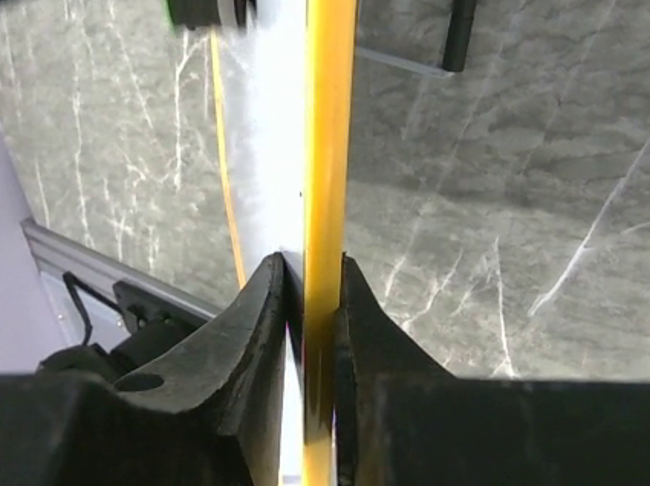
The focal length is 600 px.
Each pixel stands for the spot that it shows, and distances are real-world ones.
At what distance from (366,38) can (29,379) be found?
0.976 feet

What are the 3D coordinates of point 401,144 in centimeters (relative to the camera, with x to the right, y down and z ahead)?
(4.2, -5.4, 32.7)

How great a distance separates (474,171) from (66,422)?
0.29 metres

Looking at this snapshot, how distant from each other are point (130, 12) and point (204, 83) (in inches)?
3.11

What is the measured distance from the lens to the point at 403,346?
89 millimetres

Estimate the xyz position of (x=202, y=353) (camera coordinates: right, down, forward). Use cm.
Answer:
(-1.7, 1.6, 8.7)

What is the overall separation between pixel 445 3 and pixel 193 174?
259mm

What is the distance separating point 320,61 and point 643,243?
240 mm

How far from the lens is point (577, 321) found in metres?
0.32

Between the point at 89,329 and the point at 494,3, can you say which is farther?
the point at 89,329

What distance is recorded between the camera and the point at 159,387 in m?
0.07

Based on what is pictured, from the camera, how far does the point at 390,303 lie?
39.8cm

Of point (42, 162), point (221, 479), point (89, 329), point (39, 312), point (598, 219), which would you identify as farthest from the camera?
point (39, 312)

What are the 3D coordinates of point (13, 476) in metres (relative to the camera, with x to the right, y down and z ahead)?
(-0.016, 0.012, 0.032)

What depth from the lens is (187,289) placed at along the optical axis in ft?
1.86

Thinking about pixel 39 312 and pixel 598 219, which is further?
pixel 39 312

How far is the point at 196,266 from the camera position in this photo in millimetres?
534

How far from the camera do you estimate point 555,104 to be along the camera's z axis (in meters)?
0.26

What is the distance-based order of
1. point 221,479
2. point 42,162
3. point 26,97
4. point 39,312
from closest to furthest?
point 221,479 → point 26,97 → point 42,162 → point 39,312

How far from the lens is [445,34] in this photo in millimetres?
278

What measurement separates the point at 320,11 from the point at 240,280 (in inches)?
15.89

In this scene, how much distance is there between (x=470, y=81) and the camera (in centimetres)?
28.3

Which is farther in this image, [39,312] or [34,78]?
[39,312]
